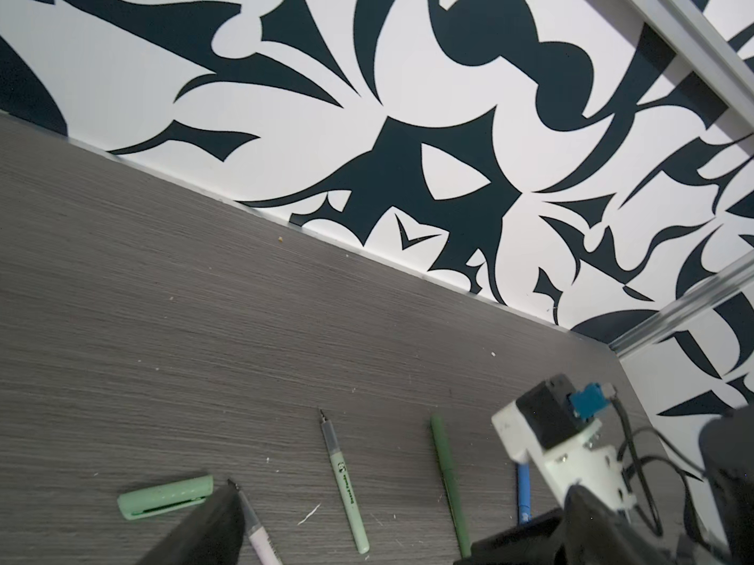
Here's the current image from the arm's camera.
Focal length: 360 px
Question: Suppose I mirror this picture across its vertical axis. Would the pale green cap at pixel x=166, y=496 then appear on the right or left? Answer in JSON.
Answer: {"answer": "right"}

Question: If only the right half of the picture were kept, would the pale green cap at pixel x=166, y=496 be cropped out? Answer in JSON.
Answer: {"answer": "yes"}

